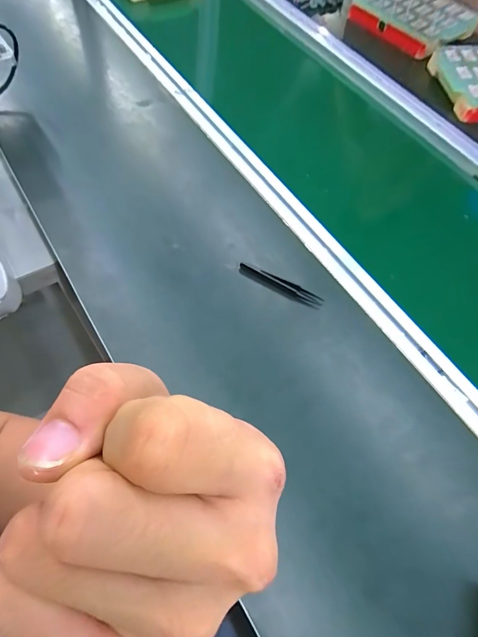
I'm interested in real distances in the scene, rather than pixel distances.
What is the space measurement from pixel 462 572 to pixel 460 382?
0.196 meters

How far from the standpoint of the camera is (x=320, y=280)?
454 mm

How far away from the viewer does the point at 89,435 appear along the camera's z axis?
0.262 feet

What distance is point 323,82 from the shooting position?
0.841 m

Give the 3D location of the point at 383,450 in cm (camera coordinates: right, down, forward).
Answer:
(15.0, 14.3, 35.0)

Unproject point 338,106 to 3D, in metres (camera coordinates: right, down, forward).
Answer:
(0.209, -0.438, 0.841)

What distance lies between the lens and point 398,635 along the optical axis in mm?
261

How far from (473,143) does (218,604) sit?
78.2cm

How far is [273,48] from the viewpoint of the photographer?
903 millimetres

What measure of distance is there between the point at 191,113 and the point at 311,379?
1.660 ft

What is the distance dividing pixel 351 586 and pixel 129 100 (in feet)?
2.495

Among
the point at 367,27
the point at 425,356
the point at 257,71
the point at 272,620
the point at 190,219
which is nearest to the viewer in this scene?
the point at 272,620

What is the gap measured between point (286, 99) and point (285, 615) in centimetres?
102.9

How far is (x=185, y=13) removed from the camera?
93.7cm

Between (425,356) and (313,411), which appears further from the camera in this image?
(425,356)

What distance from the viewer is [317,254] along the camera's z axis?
0.484 metres

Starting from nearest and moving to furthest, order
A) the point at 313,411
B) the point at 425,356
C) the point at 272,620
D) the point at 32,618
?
1. the point at 32,618
2. the point at 272,620
3. the point at 313,411
4. the point at 425,356

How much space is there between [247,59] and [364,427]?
954 millimetres

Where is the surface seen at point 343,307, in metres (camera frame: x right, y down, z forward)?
(0.128, -0.005, 0.439)

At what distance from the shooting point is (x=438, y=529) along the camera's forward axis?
12.45 inches

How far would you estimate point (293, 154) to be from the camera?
98.0cm

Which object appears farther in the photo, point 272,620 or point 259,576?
point 272,620

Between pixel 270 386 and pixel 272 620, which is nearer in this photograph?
pixel 272 620
